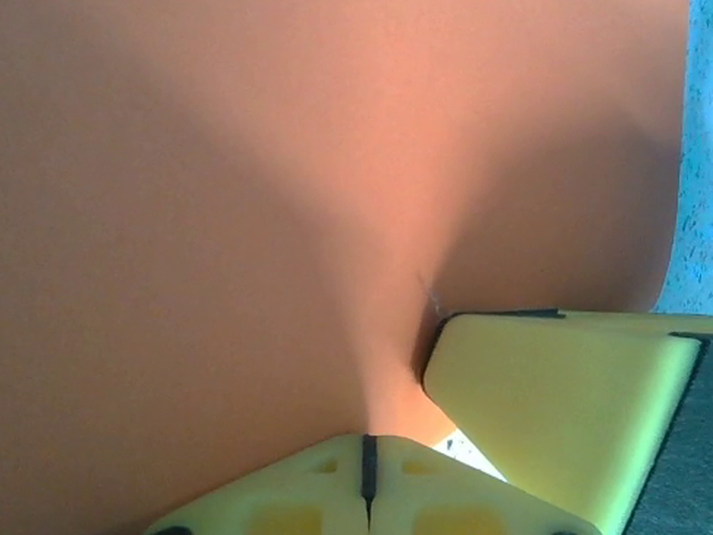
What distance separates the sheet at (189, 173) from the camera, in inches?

Seen from the camera, the sheet at (189, 173) lies at a depth of 2.7 in.

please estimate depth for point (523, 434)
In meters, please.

The distance between the lens and point (523, 434) is 0.086 m.

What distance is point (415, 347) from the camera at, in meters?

In camera coordinates, point (415, 347) has a depth of 0.101 m.

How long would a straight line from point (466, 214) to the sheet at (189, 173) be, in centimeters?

The Euclidean distance from point (466, 214) to the sheet at (189, 173) measures 5.5 cm.

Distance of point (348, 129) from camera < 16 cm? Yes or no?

Yes.

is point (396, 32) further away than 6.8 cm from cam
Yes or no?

Yes.

